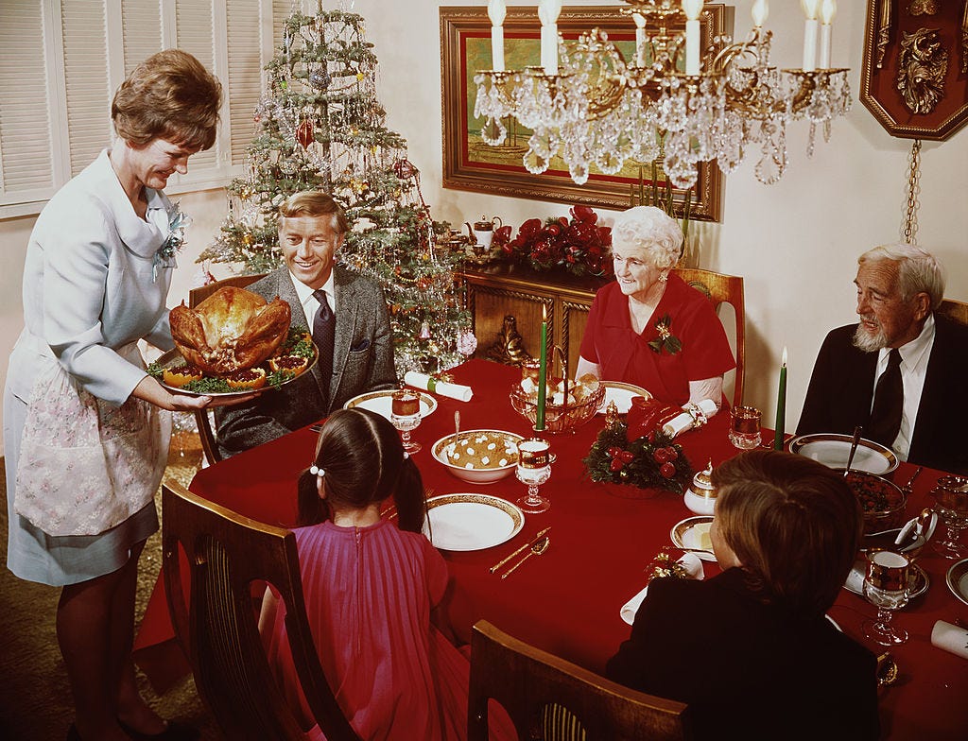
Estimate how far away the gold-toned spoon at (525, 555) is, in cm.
192.0
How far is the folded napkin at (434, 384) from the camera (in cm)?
276.8
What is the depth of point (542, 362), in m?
2.312
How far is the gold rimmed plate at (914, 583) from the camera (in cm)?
177.4
